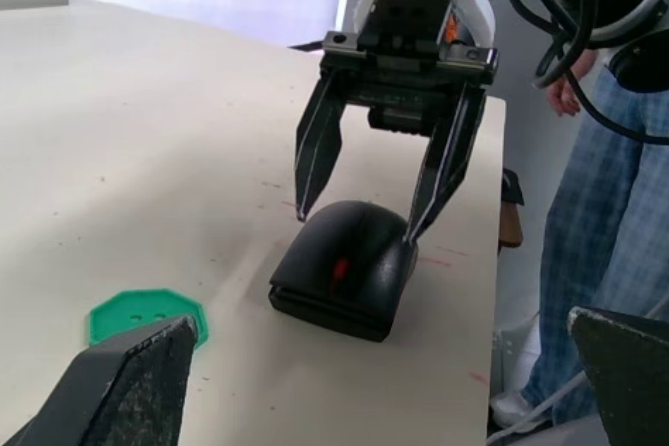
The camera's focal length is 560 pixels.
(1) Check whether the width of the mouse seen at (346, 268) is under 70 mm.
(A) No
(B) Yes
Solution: B
